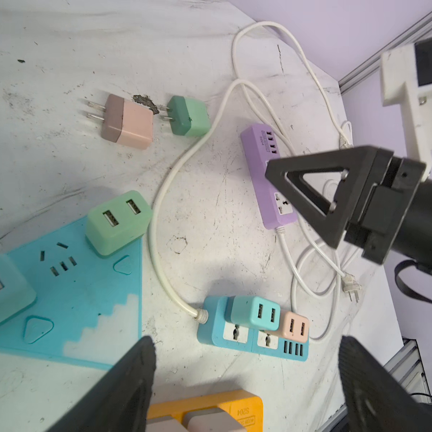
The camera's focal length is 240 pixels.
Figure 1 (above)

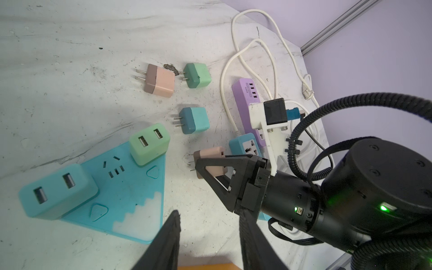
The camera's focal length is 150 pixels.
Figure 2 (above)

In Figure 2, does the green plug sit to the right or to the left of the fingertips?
Left
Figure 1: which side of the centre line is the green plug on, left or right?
Left
